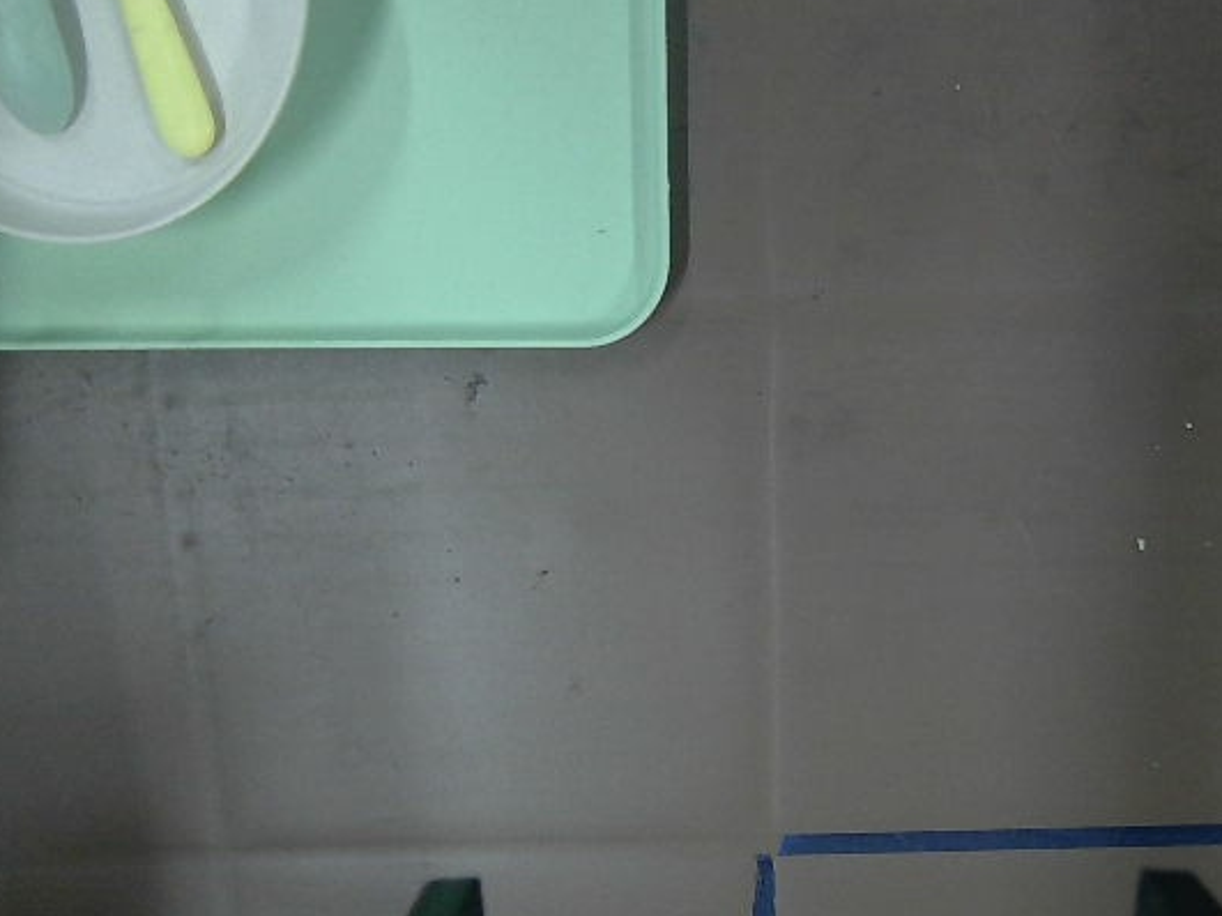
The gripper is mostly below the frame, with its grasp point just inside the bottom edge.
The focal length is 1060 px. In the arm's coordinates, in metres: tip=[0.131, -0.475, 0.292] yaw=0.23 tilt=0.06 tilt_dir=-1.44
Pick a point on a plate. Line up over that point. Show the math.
Plate: at (104, 180)
Where the gripper would land: (759, 549)
Gap right in the picture ≈ -0.256 m
Gap up in the picture ≈ 0.153 m
Picture right, in the arm's axes = (cos(yaw), sin(yaw)) = (cos(0.23), sin(0.23)) = (0.974, 0.228)
Picture up, in the arm's axes = (-sin(yaw), cos(yaw)) = (-0.228, 0.974)
Move = gap right · picture right + gap up · picture up = -0.256 · (0.974, 0.228) + 0.153 · (-0.228, 0.974) = (-0.284, 0.091) m
Goal = tip + move = (0.131, -0.475) + (-0.284, 0.091) = (-0.153, -0.384) m
Length of the move = √((-0.284)² + 0.091²) = 0.298 m
Lined up before the move (within 0.02 m)? 0.298 ≥ 0.02, so no
